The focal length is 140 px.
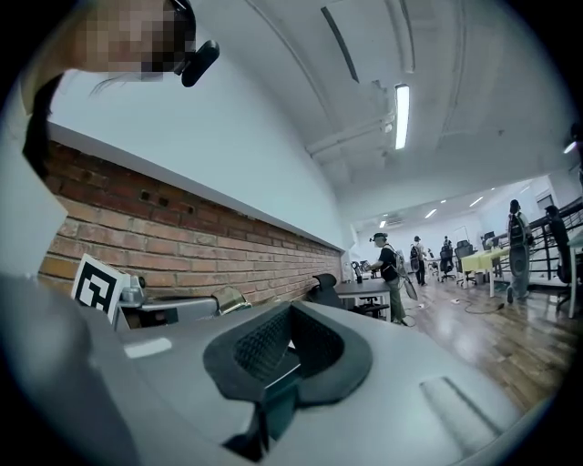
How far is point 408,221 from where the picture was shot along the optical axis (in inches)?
151.32

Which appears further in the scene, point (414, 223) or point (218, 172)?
point (414, 223)

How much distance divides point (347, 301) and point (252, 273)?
8.588ft

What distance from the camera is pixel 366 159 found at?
2.573 metres

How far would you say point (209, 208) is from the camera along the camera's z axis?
2.008ft

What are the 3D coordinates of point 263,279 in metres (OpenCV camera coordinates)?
(-0.168, 0.297, 0.834)

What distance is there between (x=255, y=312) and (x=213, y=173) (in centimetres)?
59.8

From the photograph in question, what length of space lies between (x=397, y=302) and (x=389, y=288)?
0.419m

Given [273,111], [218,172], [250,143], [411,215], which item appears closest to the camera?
[218,172]

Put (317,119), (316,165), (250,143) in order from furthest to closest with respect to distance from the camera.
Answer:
(316,165) → (317,119) → (250,143)

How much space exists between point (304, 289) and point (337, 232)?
154.7cm

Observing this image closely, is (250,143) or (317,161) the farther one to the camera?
(317,161)

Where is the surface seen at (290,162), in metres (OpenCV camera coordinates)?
(-0.004, -0.680, 1.247)

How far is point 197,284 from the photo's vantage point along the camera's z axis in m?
0.488

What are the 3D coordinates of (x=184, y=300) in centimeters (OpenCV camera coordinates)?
(-14.1, 9.1, 14.6)

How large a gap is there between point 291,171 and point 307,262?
929 mm

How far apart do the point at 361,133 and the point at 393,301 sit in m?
2.466

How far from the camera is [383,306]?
1.168 metres

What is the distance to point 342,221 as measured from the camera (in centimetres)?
326.2

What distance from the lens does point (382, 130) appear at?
1.529m

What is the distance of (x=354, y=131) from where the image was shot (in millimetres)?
1598

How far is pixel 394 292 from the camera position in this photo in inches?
62.23

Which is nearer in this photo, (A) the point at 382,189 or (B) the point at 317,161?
(B) the point at 317,161
